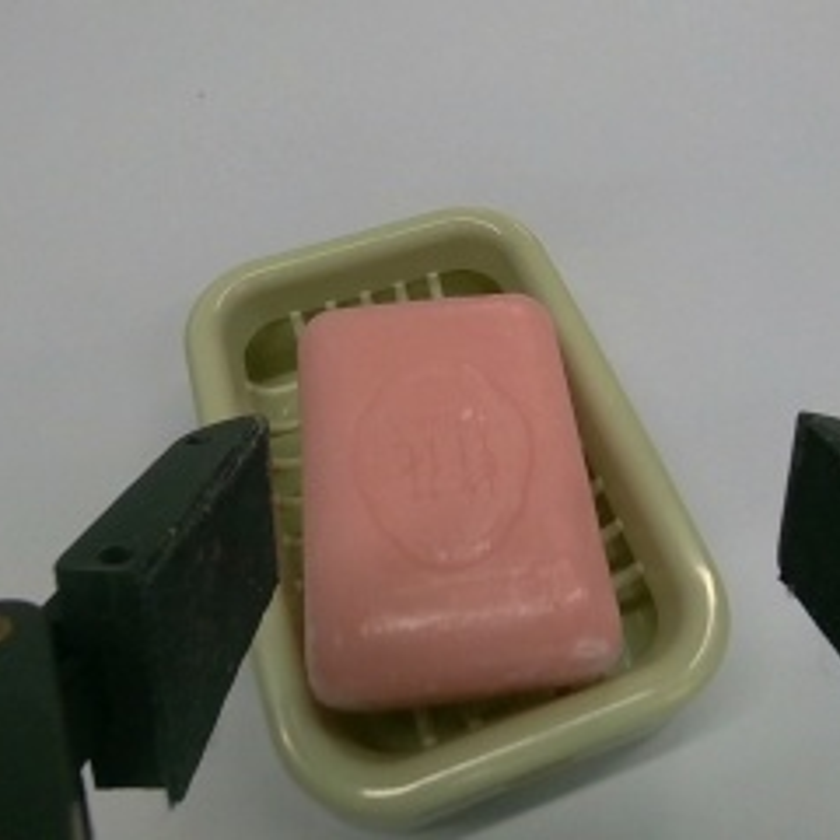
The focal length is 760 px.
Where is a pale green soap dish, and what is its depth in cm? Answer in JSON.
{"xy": [397, 768], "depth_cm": 12.4}
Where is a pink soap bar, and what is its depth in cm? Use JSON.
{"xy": [460, 600], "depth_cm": 12.4}
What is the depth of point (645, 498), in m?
0.148
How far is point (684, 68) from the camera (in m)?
0.256
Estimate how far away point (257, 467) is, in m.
0.091
